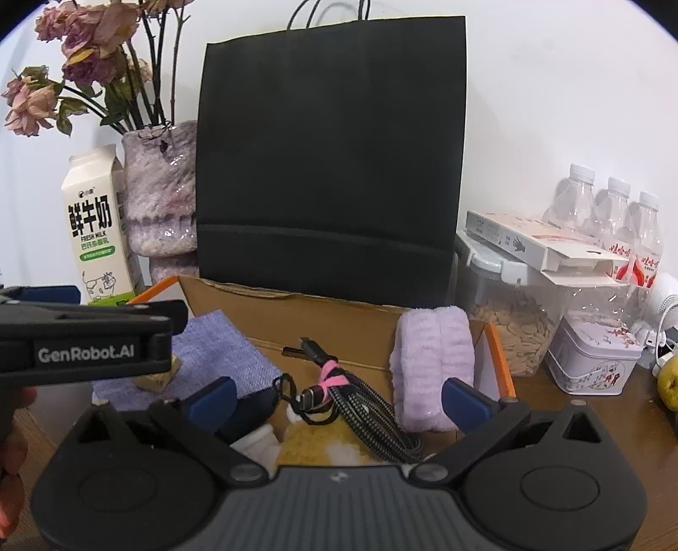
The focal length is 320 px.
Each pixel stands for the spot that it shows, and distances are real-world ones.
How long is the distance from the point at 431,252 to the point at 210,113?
0.797ft

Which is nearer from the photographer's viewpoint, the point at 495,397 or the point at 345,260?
the point at 495,397

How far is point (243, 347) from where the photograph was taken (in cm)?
24.9

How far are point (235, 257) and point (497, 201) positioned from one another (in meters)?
0.297

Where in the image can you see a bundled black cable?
(360,403)

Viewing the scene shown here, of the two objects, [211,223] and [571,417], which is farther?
[211,223]

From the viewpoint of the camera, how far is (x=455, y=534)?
3.8 centimetres

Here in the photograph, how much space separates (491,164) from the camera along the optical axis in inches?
11.96

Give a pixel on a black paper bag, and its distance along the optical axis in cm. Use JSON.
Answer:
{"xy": [331, 170], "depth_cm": 24.3}

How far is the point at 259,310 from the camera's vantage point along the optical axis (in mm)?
305

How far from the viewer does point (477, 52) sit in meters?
0.243

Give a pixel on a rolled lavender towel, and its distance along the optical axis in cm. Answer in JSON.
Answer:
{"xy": [432, 365], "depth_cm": 21.1}

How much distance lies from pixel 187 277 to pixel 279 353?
130 millimetres

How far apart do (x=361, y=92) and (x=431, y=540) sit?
0.869 feet

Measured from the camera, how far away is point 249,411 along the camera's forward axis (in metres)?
0.216

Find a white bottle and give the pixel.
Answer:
(254, 441)

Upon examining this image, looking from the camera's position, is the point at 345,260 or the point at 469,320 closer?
the point at 469,320

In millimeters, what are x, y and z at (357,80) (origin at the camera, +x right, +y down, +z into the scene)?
(13, -178, 203)

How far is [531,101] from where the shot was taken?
0.830ft

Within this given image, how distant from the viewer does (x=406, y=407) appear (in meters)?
0.210

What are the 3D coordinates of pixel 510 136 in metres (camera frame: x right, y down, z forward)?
(0.193, -0.193, 0.282)

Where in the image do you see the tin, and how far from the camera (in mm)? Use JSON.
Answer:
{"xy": [593, 365], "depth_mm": 234}

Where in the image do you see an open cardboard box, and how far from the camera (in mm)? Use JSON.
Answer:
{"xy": [348, 322], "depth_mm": 283}
